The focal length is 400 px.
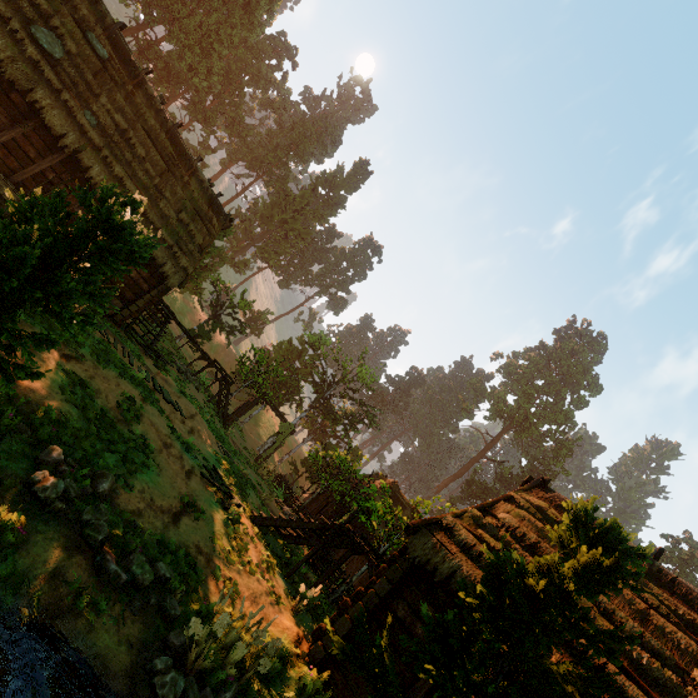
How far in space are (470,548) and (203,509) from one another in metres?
6.55

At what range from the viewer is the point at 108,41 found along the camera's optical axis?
16.7 metres

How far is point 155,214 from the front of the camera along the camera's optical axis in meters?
17.6

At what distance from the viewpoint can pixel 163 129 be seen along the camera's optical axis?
19.0m

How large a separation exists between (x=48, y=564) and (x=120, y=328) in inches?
603

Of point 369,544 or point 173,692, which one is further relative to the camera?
point 369,544

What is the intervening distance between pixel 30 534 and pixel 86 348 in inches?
273

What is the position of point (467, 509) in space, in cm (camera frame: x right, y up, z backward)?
(312, -423, -1045)

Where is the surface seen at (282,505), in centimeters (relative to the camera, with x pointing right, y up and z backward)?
(-360, -854, -2164)

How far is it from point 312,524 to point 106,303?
30.0 feet

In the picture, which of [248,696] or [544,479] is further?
[544,479]

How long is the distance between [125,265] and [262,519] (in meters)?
10.0

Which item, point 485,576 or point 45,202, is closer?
point 485,576

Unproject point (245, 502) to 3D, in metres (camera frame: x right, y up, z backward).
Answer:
(-3.63, -5.44, -14.12)

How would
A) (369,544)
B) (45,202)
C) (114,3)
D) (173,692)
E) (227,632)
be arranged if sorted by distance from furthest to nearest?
(114,3)
(369,544)
(227,632)
(45,202)
(173,692)

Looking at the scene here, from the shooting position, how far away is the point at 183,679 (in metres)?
5.54

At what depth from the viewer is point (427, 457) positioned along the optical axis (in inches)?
2869

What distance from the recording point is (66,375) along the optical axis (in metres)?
9.08

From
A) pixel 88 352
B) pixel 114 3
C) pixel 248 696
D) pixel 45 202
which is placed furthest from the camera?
pixel 114 3

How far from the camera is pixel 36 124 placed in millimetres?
14006

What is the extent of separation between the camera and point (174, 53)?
126ft

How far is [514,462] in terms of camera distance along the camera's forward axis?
7856 centimetres

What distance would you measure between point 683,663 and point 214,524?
10.3 metres
